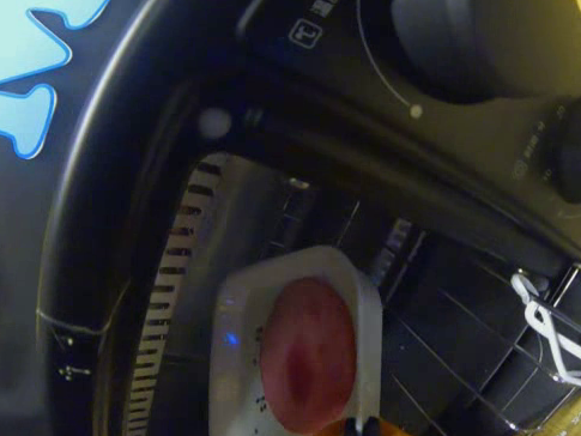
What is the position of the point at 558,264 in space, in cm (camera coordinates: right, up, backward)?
(9.0, -1.6, -10.7)

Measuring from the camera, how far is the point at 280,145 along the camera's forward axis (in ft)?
0.223

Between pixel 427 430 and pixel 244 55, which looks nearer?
pixel 244 55

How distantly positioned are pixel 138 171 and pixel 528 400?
157 millimetres

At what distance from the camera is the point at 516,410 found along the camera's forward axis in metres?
0.115

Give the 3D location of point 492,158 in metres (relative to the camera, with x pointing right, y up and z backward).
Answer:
(0.044, 0.016, -0.077)

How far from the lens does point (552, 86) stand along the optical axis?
66mm

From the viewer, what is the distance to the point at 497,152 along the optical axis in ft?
0.250

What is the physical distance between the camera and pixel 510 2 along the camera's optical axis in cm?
5.4

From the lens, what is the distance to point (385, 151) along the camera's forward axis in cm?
7.2

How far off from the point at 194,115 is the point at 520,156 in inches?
2.82

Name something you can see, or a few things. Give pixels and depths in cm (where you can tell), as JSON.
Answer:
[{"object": "toaster oven", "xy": [169, 187], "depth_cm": 7.0}, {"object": "white tray", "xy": [240, 424]}, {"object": "wire rack", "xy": [458, 352]}]

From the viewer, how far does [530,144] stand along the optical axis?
0.256 ft

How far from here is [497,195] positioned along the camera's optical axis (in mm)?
81

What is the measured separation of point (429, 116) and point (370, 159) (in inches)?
0.60

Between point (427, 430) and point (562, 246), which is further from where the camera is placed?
point (427, 430)

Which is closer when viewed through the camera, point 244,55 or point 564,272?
point 244,55

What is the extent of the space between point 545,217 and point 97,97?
11.0cm
